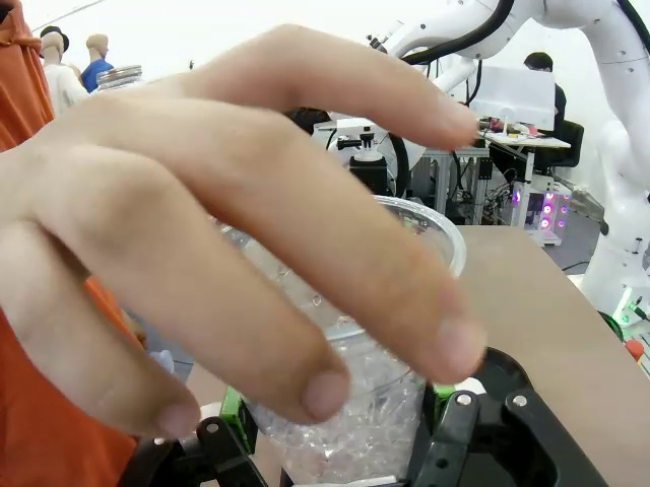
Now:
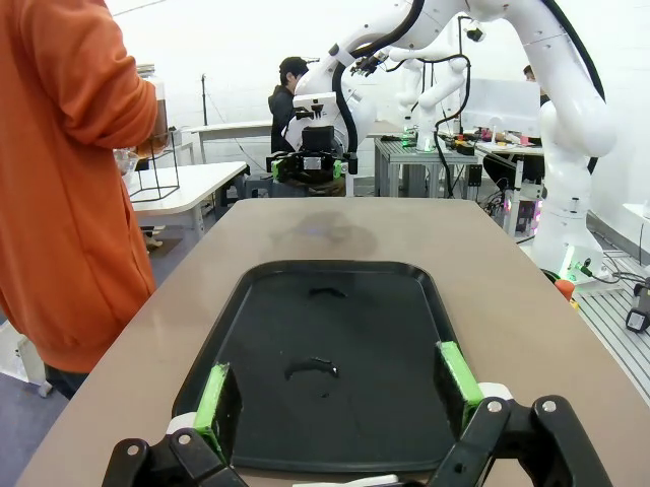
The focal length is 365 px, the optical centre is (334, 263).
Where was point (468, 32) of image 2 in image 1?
hidden
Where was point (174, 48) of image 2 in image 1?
[160, 35]
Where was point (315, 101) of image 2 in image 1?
[366, 129]
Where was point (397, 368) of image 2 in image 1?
out of view
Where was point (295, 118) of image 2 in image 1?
[336, 147]
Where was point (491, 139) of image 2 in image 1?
[501, 130]
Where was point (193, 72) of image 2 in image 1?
[181, 59]
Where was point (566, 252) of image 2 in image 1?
[623, 293]
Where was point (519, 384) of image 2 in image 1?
out of view
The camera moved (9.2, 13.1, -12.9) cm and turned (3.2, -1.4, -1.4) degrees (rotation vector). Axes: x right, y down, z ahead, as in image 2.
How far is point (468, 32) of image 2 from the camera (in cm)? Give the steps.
In image 1: hidden, so can't triangulate
Depth ≈ 235.9 cm
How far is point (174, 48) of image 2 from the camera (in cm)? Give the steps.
In image 1: (160, 35)
Lens distortion: too large to triangulate
Depth ≈ 334.2 cm
